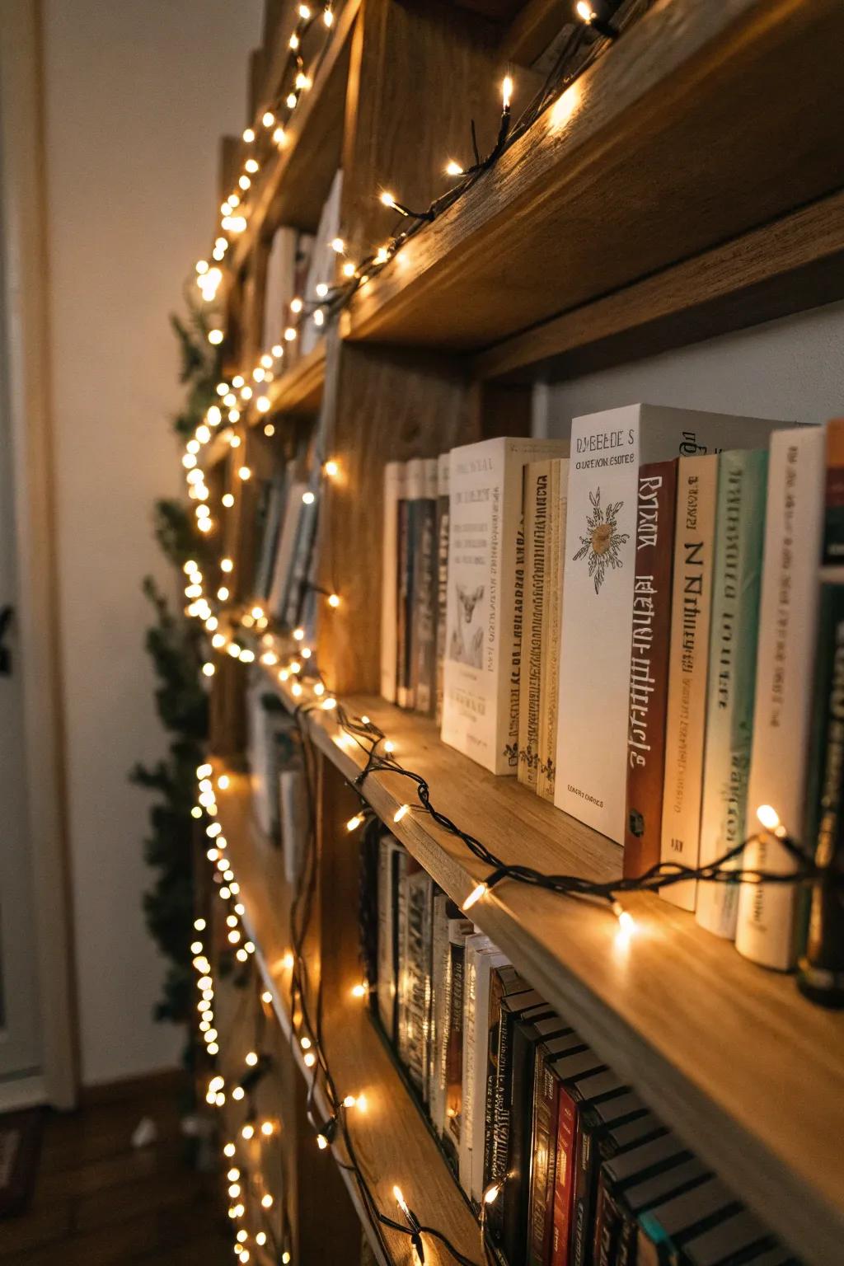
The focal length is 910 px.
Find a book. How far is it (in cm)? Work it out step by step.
Position in the image: (785, 685)
Edge pixels: (766, 966), (800, 427)
Apparent size = sqrt((800 - 766)^2 + (966 - 427)^2) = 540 px
True size ≈ 20.9 cm
Distance from the camera = focal length * true size / apparent size = 910 * 20.9 / 540 = 35.2 cm
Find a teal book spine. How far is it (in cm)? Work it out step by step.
Position in the image: (733, 673)
Edge pixels: (718, 932), (748, 450)
Apparent size = sqrt((748 - 718)^2 + (932 - 450)^2) = 483 px
True size ≈ 20.2 cm
Distance from the camera = focal length * true size / apparent size = 910 * 20.2 / 483 = 38.1 cm
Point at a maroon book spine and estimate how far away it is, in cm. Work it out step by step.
Position in the image: (650, 666)
Edge pixels: (635, 875), (658, 465)
Apparent size = sqrt((658 - 635)^2 + (875 - 465)^2) = 411 px
True size ≈ 19.0 cm
Distance from the camera = focal length * true size / apparent size = 910 * 19.0 / 411 = 42.1 cm
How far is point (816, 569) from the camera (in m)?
0.339
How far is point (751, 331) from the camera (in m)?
0.565
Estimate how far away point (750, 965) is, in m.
0.367
